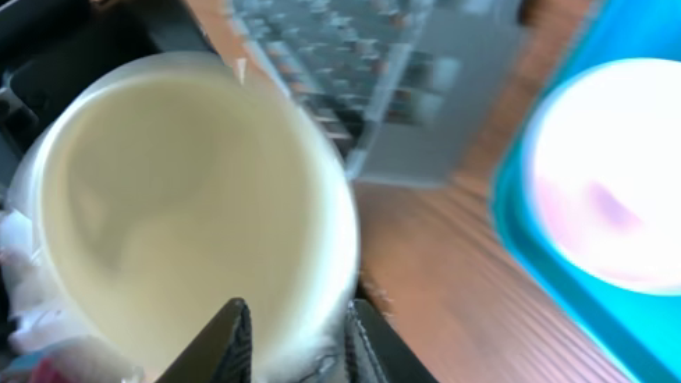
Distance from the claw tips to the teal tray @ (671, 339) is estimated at 279 millimeters.
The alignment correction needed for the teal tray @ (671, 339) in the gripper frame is 215 millimeters to the right and 130 millimeters down.
